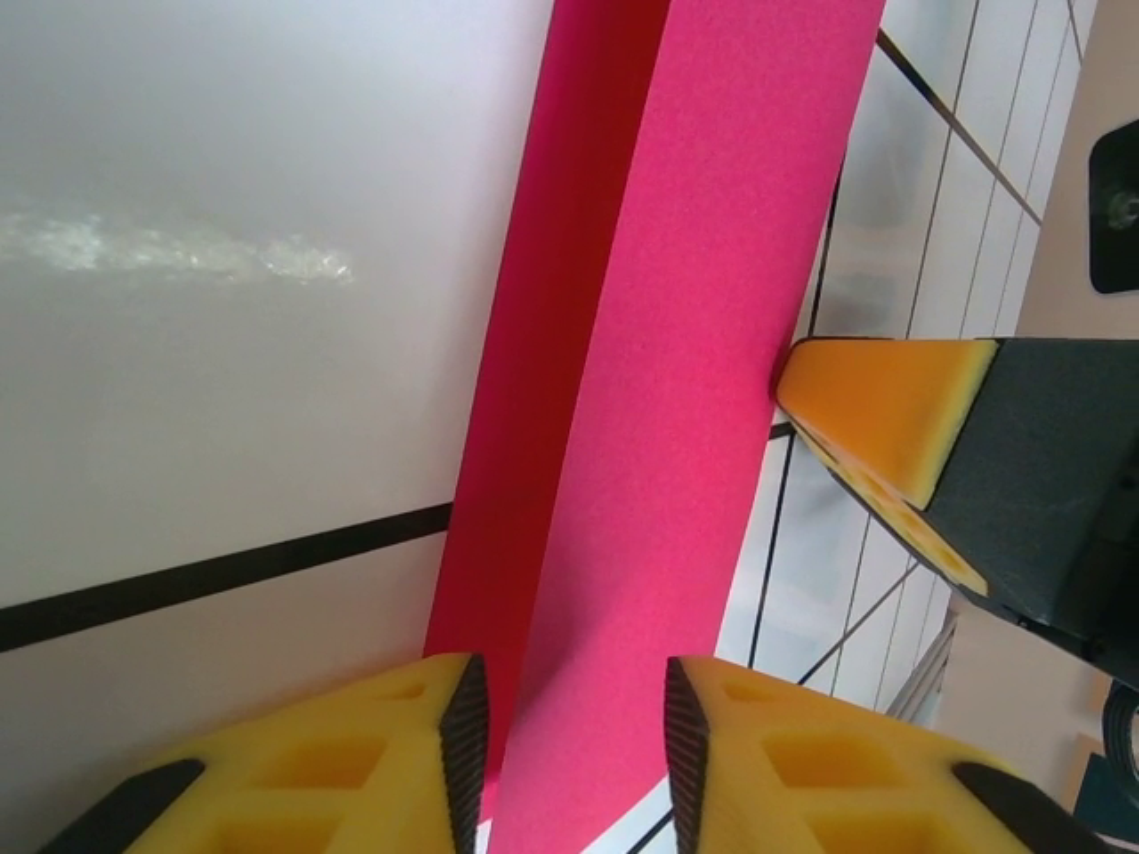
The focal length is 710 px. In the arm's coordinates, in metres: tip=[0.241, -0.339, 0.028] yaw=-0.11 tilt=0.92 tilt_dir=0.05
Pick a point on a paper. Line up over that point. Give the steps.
Paper: pixel (694, 356)
Going straight down, the gripper lands at: (535, 666)
Gap right in the image ≈ 0.043 m
Gap up in the image ≈ 0.036 m
Image right, in the arm's axes = (cos(yaw), sin(yaw)) = (cos(-0.11), sin(-0.11)) = (0.994, -0.110)
Image up, in the arm's axes = (-sin(yaw), cos(yaw)) = (0.110, 0.994)
Move = gap right × image right + gap up × image up = 0.043 × (0.994, -0.110) + 0.036 × (0.110, 0.994) = (0.047, 0.031) m
Goal = tip + move = (0.241, -0.339) + (0.047, 0.031) = (0.288, -0.308) m
Distance to move = √(0.047² + 0.031²) = 0.056 m
Lined up to begin with (within 0.02 m)? 0.056 ≥ 0.02, so no
